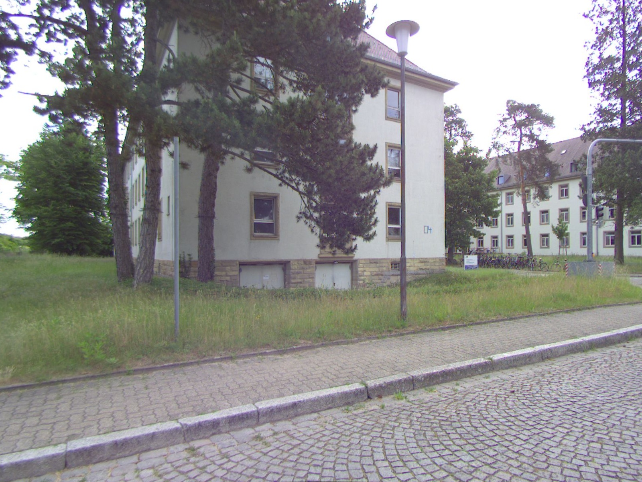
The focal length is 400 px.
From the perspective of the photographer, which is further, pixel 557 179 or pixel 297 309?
pixel 557 179

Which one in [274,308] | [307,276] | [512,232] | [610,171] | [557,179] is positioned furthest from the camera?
[512,232]

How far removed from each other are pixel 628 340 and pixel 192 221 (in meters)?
16.0

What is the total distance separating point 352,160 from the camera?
988 cm

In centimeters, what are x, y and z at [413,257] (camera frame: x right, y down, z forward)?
(580, 99, 2461)

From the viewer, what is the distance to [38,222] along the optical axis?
146 ft

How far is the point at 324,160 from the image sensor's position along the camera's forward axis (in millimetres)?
11105

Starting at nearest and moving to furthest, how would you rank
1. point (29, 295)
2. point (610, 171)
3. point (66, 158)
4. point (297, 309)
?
point (297, 309)
point (29, 295)
point (610, 171)
point (66, 158)

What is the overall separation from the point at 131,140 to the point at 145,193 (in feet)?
12.4

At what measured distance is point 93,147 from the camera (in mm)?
45883

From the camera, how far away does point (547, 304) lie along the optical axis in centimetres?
935

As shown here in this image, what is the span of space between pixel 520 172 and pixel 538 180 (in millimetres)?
12320

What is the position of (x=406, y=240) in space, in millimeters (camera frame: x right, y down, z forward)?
(5300, -30, 24406)

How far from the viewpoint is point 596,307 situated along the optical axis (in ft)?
30.8

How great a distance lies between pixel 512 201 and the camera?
64.9 m

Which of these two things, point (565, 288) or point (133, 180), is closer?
point (565, 288)

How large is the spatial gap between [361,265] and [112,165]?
13546 mm

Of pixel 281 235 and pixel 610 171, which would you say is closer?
pixel 281 235

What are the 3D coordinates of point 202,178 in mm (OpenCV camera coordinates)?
(-4260, -2173, 14328)

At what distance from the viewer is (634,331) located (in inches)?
299

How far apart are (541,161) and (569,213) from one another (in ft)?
40.7

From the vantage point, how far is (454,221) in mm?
39009

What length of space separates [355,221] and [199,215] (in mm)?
5718
